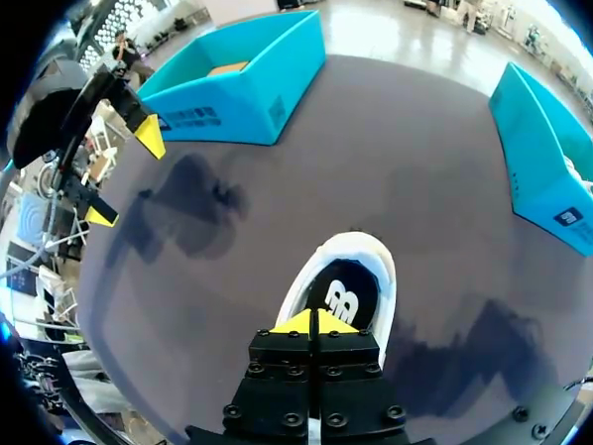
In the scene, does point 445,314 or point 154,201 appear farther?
point 154,201

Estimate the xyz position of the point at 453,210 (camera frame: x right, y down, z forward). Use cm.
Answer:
(21.0, -1.9, 22.4)

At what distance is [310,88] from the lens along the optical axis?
35.2 cm

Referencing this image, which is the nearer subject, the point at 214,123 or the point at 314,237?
the point at 314,237

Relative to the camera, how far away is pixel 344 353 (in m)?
0.07

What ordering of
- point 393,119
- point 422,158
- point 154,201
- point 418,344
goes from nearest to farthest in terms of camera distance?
1. point 418,344
2. point 422,158
3. point 393,119
4. point 154,201

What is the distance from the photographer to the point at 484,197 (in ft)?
0.71

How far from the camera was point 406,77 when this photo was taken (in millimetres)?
324

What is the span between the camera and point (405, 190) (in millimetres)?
248

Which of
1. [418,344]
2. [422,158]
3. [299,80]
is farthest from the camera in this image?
[299,80]

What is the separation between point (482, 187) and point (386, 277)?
0.849 feet

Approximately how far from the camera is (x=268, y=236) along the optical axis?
0.882 feet

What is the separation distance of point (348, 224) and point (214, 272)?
7.52 inches

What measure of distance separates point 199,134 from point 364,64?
0.38 m

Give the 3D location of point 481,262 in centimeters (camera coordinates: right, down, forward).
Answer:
(24.3, 4.9, 19.2)

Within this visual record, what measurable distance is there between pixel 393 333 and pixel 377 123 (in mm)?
306

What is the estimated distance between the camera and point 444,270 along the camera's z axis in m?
0.20

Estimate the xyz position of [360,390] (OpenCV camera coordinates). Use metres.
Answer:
(0.020, 0.056, 0.050)

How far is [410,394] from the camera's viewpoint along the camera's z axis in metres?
0.16

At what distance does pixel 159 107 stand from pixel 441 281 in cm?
52.2

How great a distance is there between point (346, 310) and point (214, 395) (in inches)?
9.93

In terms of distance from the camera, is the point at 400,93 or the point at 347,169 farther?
the point at 400,93

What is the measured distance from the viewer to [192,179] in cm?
33.7
